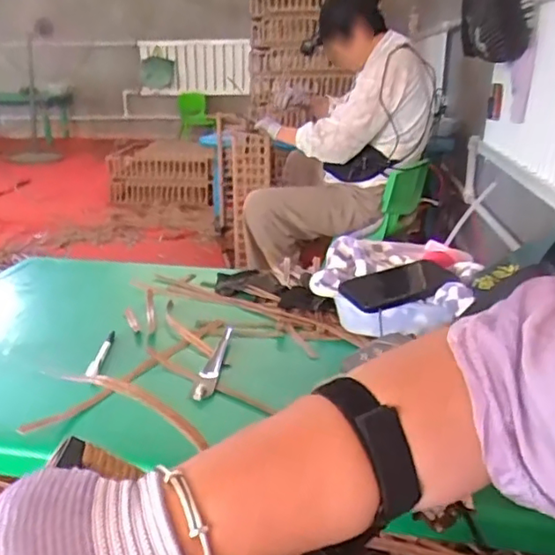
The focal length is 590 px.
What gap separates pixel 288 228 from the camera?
67.10 inches

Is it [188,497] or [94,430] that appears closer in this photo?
[188,497]

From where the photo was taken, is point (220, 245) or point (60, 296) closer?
point (60, 296)

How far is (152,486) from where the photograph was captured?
28.6 centimetres

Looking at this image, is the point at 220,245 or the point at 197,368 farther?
the point at 220,245

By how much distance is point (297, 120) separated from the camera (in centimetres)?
206.5

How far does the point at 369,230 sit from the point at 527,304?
4.587 ft

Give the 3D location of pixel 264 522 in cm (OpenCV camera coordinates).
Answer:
(-0.6, 11.6, 27.8)

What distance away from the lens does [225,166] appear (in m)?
2.121

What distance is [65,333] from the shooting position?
0.850 metres

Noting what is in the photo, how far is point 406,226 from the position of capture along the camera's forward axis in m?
1.736

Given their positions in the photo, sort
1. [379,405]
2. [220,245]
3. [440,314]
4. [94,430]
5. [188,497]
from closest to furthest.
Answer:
[188,497] → [379,405] → [94,430] → [440,314] → [220,245]

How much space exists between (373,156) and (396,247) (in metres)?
0.674

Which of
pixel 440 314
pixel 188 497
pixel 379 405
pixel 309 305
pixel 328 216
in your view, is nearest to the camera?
pixel 188 497

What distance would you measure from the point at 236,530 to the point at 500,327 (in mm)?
174

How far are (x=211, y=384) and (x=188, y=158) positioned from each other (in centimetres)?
225.2

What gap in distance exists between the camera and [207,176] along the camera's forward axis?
2800 millimetres

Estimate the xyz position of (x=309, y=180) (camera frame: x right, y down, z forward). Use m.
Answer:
(0.105, -0.317, 1.904)

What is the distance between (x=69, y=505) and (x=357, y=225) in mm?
1484

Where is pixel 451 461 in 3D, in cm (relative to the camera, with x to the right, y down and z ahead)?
(9.3, 9.8, 31.2)

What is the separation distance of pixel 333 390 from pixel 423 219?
177.0 cm

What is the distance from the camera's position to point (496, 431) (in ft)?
1.008

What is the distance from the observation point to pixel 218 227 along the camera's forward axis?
97.60 inches
